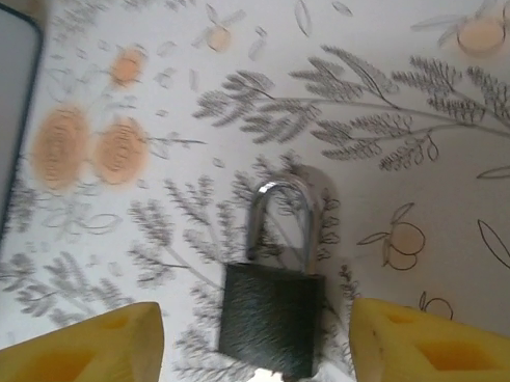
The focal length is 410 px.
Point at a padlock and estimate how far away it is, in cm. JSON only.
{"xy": [272, 305], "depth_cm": 11.8}
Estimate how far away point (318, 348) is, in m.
0.121
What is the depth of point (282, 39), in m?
0.143
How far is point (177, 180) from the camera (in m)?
0.157
